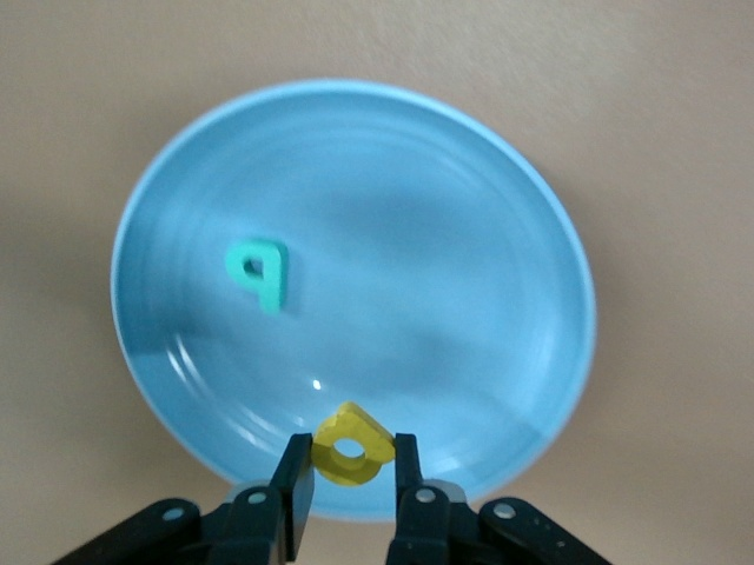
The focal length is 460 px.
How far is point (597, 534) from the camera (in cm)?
25.0
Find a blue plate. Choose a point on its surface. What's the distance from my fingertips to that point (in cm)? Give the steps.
Where the fingertips would meet: at (351, 460), depth ≈ 16.4 cm
Blue plate: at (449, 237), depth ≈ 18.9 cm
Forward = object depth - fingertip depth = 18.9 - 16.4 = 2.5 cm
Right of the fingertips ≈ 3.9 cm
Down from the fingertips ≈ -8.3 cm
Total distance = sqrt(forward^2 + right^2 + down^2) = sqrt(2.5^2 + 3.9^2 + (-8.3)^2) = 9.5 cm
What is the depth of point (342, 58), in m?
0.171
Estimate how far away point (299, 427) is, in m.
0.226
